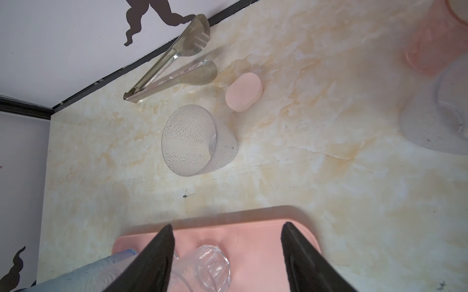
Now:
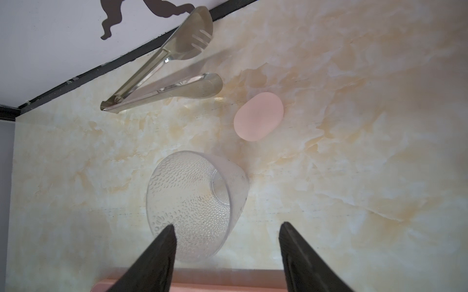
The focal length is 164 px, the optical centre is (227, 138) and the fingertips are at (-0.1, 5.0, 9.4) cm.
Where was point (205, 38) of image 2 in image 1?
[204, 38]
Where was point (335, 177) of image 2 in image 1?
[301, 132]
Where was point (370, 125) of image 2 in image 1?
[325, 92]
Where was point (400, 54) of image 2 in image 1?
[345, 38]
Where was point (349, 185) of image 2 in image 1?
[312, 137]
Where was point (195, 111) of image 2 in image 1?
[197, 95]
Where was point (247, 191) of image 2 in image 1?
[237, 150]
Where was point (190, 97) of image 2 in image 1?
[193, 84]
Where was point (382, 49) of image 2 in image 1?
[332, 36]
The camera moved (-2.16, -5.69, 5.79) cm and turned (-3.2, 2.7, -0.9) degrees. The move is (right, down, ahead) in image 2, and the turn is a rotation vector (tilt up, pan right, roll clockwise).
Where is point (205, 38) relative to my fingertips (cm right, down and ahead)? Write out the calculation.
Match in image 1: (204, 38)
Lens distortion: small, but non-square pixels can throw off triangulation
Depth by eye ≈ 23.2 cm
Right of the camera ≈ -3.2 cm
Down from the camera ≈ -13.2 cm
Offset = (right, down, depth) - fingertips = (-3.2, -13.2, 23.2) - (-0.1, 5.0, 9.4) = (-3.1, -18.2, 13.8) cm
Is that point where the fingertips would close? no
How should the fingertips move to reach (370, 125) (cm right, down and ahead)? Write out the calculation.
Match in image 1: (325, 92)
Lens distortion: small
Without the rotation = (325, 92) rotated by (3.2, -2.7, 0.9) degrees = (317, 85)
Disparity in x = 317 - 370 = -53 px
Pixels from centre = 317 - 227 = 90 px
Depth = (focal length · move right - pixels from centre · move ahead) / disparity = (164 · (-2.16) - 90 · 5.79) / (-53) = (-354.24 - 521.1) / (-53) = -875.34 / (-53) = 16.5 cm
Right of the camera = (x - centre x) · depth / focal length = (370 - 227) · 16.5 / 164 = 14.4 cm
Down from the camera = (y - centre y) · depth / focal length = (125 - 138) · 16.5 / 164 = -1.3 cm
Offset = (right, down, depth) - fingertips = (14.4, -1.3, 16.5) - (-0.1, 5.0, 9.4) = (14.5, -6.3, 7.1) cm
Is that point where the fingertips would close? no
